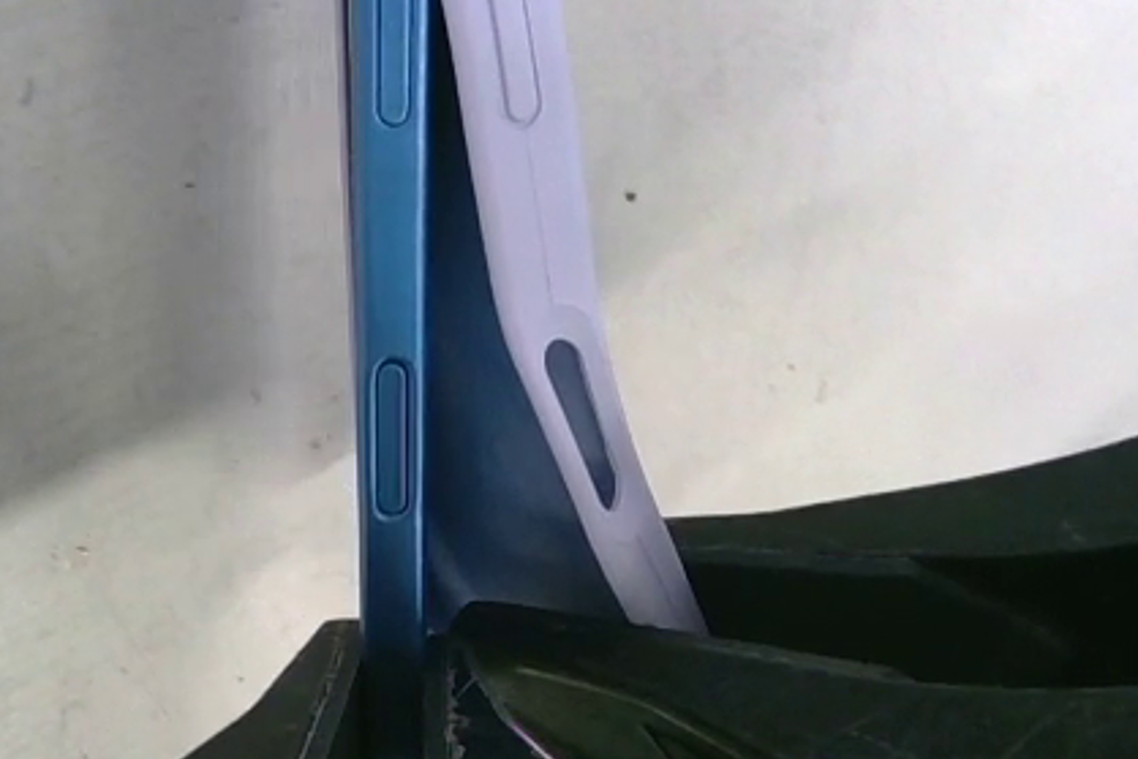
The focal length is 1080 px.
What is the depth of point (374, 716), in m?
0.132
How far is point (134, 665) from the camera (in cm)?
20.7
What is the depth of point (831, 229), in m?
0.284
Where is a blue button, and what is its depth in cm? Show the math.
Location: (390, 406)
Edges: (390, 363), (390, 515)
Apparent span = 515 - 363 = 152 px
Actual span: about 1.7 cm
Distance from the camera = focal length * actual span / apparent span = 1080 * 1.7 / 152 = 12.1 cm
